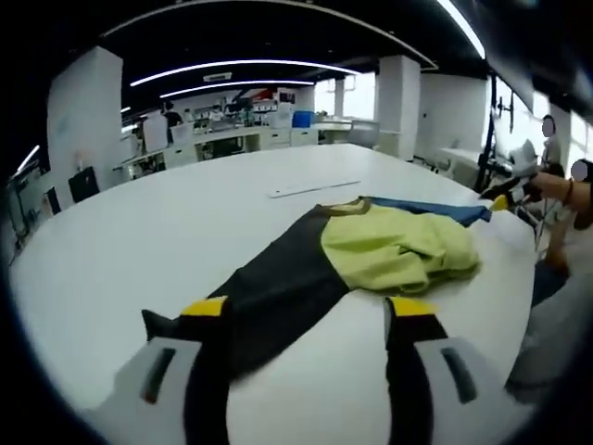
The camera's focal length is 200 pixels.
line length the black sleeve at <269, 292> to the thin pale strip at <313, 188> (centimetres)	34.7
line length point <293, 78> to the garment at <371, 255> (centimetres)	748.0
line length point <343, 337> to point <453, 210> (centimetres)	45.4
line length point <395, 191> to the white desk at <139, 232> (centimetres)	68.3
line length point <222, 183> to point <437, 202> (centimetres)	65.5
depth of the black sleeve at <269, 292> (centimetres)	23.0
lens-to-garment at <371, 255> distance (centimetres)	26.3
